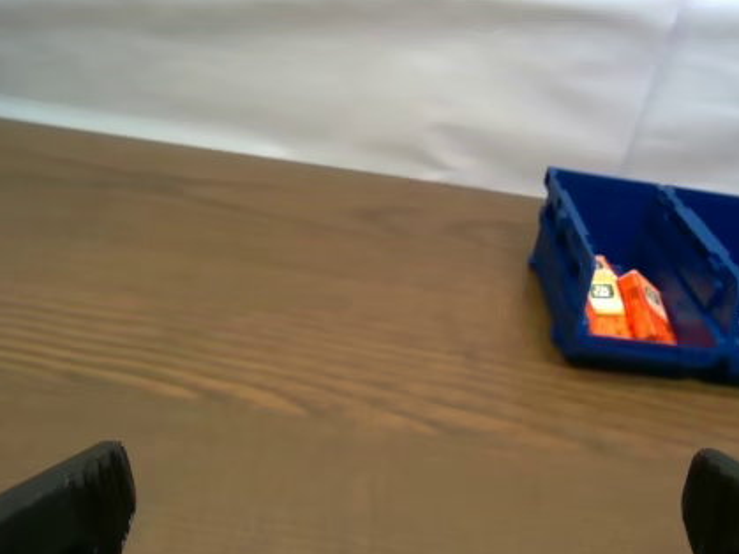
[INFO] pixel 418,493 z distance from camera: 28.7 cm
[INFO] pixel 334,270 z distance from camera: 44.9 cm
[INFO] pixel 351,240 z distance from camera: 48.9 cm
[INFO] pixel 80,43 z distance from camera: 57.9 cm
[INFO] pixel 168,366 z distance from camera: 34.5 cm
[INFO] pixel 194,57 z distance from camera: 57.1 cm
